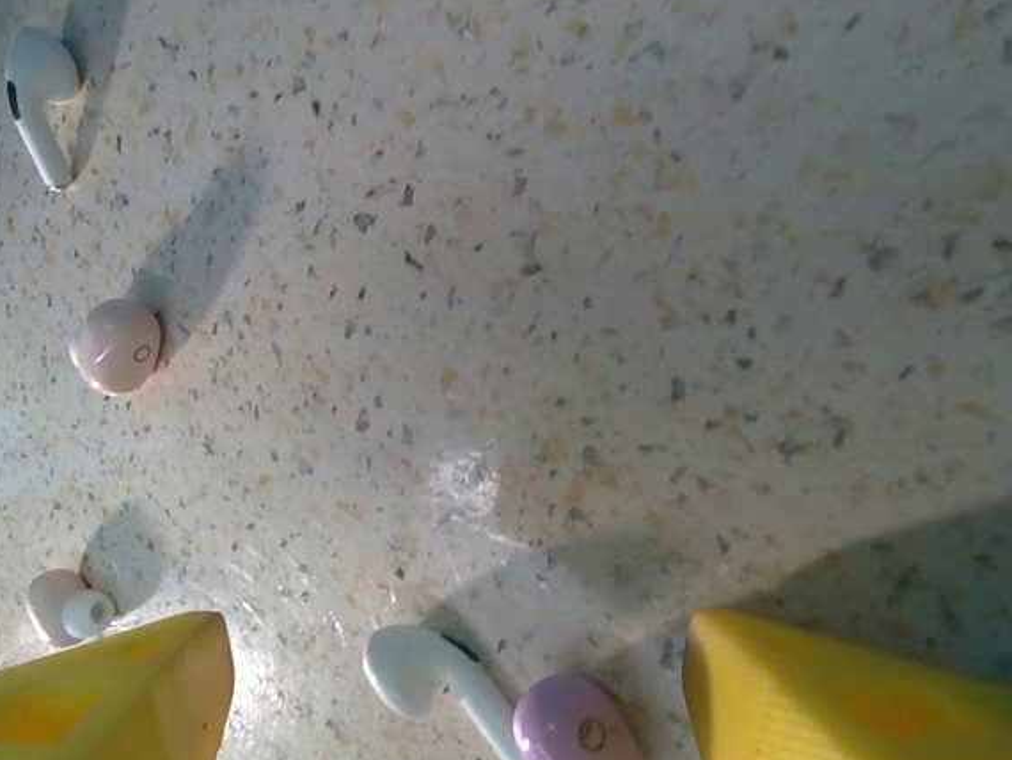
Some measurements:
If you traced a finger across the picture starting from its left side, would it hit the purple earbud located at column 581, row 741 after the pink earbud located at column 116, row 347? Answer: yes
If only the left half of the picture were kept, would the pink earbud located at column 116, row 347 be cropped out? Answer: no
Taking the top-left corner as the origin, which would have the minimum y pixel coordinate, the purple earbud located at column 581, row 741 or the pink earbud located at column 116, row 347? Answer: the pink earbud
